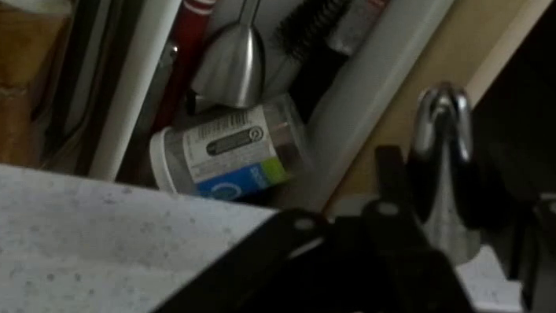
Determine the distance from point x=8, y=57 to point x=193, y=130. [metres] Number only.

0.092

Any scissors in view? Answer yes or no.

No

Tell me the distance between point x=201, y=152 and point x=99, y=198. [metres] Number only.

0.103

Find a black-bristled brush. Give the pixel, then the depth in metres.

x=314, y=15, 0.296 m

